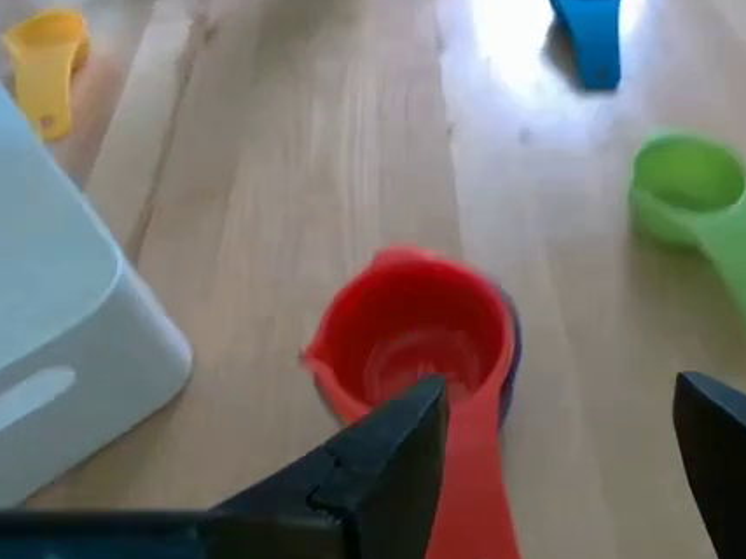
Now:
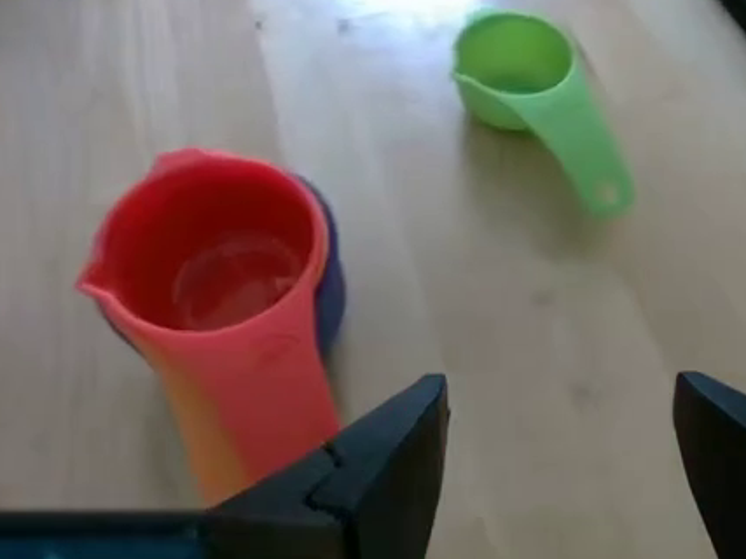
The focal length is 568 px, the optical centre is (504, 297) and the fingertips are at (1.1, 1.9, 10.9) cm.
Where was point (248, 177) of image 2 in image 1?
[448, 278]
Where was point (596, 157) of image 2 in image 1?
out of view
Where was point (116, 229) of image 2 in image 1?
[336, 313]
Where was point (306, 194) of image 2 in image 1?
[496, 298]
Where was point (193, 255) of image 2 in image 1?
[390, 341]
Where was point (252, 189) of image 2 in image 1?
[449, 288]
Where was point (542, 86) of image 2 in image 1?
[711, 205]
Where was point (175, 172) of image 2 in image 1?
[390, 267]
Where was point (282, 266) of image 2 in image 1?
[461, 357]
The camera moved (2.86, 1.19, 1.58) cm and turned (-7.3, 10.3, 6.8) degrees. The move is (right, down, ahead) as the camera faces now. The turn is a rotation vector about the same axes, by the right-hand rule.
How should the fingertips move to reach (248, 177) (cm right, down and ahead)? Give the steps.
In image 1: (448, 278)
Lens distortion: small
Without the rotation = (448, 278) rotated by (7.3, -10.3, -6.8) degrees = (334, 216)
Disparity in x = 334 - 248 = 86 px
Pixels from centre = 334 - 504 = -170 px
Depth = (focal length * move right - pixels from centre * move ahead) / disparity = (568 * 2.86 - (-170) * 1.58) / 86 = (1624.48 - (-268.6)) / 86 = 1893.08 / 86 = 22.0 cm
Right of the camera = (x - centre x) * depth / focal length = (248 - 504) * 22.0 / 568 = -9.9 cm
Down from the camera = (y - centre y) * depth / focal length = (177 - 297) * 22.0 / 568 = -4.6 cm
Offset = (right, down, depth) - fingertips = (-9.9, -4.6, 22.0) - (1.1, 1.9, 10.9) = (-11.0, -6.5, 11.1) cm
Between the fingers? no
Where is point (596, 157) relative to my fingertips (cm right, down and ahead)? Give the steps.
In image 1: out of view, so can't triangulate
Depth: about 27.3 cm
Right of the camera = (x - centre x) * depth / focal length = (596 - 504) * 27.3 / 568 = 4.4 cm
Down from the camera = (y - centre y) * depth / focal length = (157 - 297) * 27.3 / 568 = -6.7 cm
Offset = (right, down, depth) - fingertips = (4.4, -6.7, 27.3) - (1.1, 1.9, 10.9) = (3.3, -8.6, 16.4) cm
Between the fingers? no
